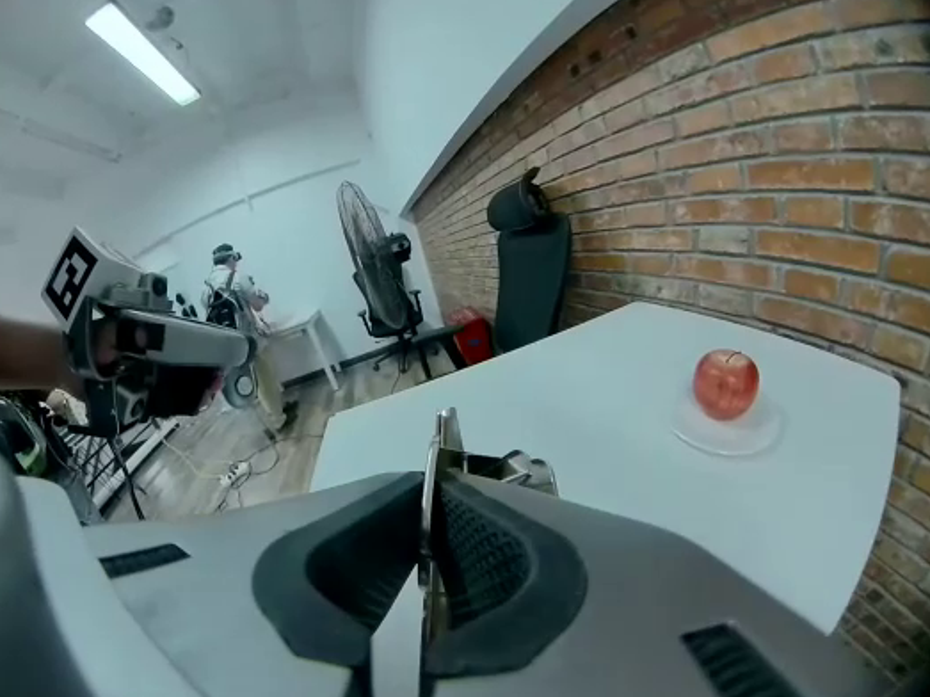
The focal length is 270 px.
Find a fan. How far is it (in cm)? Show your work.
Location: (379, 256)
Opposite edges: (352, 261), (408, 244)
Apparent size = sqrt((408 - 352)**2 + (261 - 244)**2) = 59 px
True size ~ 30.3 cm
Distance = focal length * true size / apparent size = 270 * 30.3 / 59 = 138.7 cm
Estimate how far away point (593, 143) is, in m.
0.55
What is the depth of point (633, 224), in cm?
54.4
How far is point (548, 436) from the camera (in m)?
0.32
